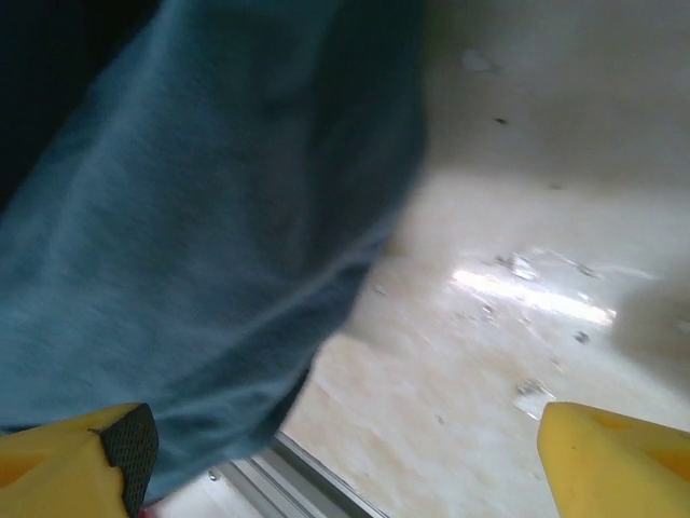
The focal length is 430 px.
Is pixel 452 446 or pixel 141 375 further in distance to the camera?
pixel 452 446

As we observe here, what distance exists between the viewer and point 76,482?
0.069 m

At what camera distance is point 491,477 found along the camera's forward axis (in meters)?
0.145

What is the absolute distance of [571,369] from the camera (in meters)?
0.112

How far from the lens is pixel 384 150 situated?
117 mm

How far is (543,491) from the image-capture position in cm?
13.2

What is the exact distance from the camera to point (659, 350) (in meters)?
0.096

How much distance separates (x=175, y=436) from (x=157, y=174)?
3.45 inches

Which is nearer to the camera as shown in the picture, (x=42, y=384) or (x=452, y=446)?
(x=42, y=384)

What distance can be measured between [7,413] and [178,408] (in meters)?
0.051

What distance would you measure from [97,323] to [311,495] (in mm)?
201

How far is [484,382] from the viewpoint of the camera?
134mm

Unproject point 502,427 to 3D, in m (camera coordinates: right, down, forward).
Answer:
(0.051, 0.053, 0.135)

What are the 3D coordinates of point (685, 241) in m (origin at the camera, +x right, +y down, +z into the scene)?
(0.070, -0.005, 0.086)

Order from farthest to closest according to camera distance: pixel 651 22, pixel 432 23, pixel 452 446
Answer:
pixel 452 446 → pixel 432 23 → pixel 651 22

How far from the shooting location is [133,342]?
0.108m

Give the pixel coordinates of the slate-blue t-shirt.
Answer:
[217, 270]

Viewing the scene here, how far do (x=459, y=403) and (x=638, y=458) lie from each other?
0.081 meters
